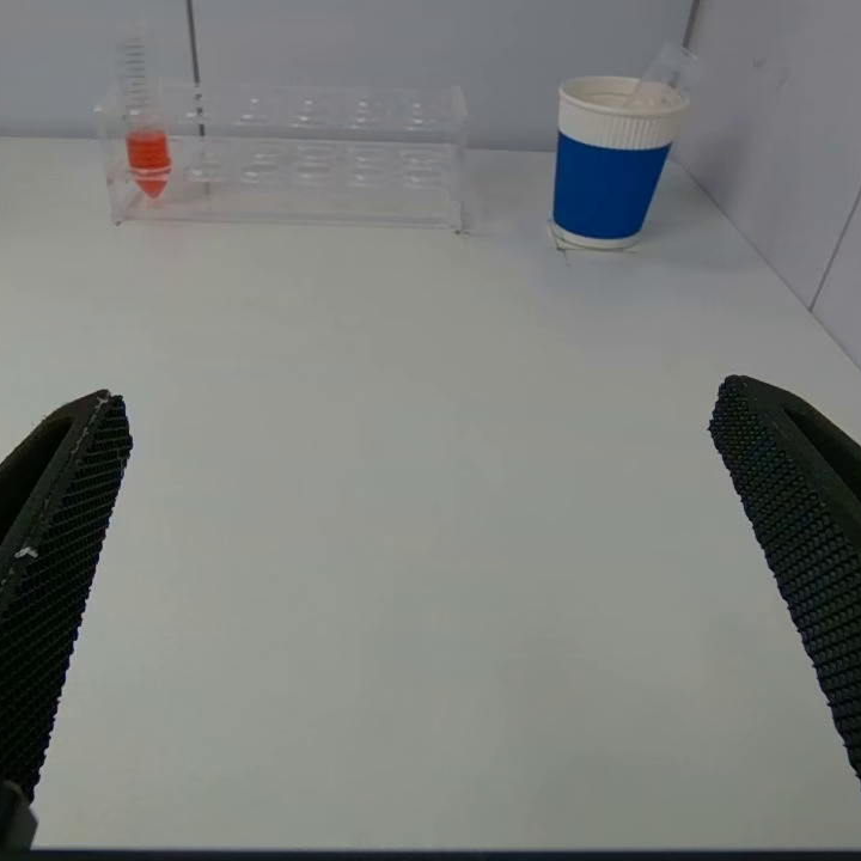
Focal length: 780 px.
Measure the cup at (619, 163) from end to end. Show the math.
Physical size ≈ 10.9 cm
Edges: (615, 248), (625, 77)
Apparent size = sqrt((625 - 615)^2 + (248 - 77)^2) = 171 px
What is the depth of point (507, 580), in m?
0.284
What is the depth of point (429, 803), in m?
0.218
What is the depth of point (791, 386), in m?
0.390
